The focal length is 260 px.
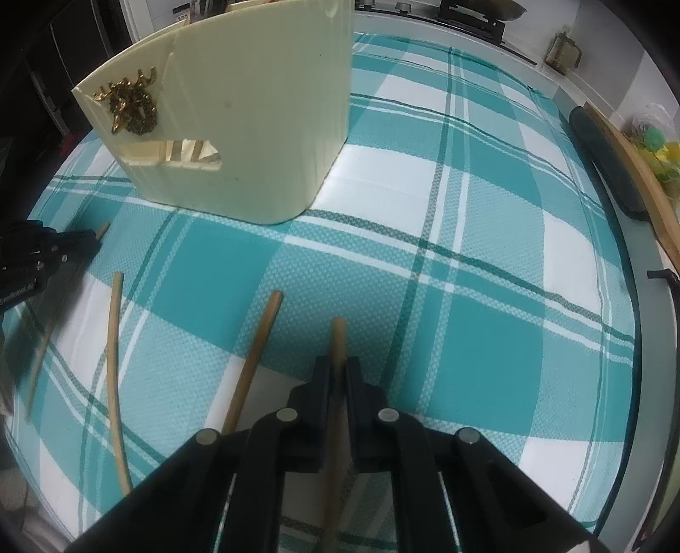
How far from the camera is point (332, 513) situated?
9.6 cm

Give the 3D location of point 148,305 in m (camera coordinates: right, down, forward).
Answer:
(-0.118, 0.007, 0.133)

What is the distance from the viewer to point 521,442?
0.340ft

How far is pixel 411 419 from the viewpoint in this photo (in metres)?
0.074

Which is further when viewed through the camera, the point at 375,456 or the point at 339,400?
the point at 339,400

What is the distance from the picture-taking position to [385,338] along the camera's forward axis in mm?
128

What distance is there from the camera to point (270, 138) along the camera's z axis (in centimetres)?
9.6

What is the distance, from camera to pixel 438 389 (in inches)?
4.65

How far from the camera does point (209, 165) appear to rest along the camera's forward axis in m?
0.110

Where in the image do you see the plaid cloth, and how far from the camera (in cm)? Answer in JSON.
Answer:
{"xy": [467, 264], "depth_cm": 14.3}

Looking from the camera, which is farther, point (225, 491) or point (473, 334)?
point (473, 334)

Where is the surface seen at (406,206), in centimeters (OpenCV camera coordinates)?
(4.5, -5.6, 15.7)

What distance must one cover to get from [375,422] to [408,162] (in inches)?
6.85

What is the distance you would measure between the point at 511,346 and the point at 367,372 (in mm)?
87

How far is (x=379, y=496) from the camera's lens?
0.099m

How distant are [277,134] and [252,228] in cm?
6.7

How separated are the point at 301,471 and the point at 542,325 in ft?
0.526
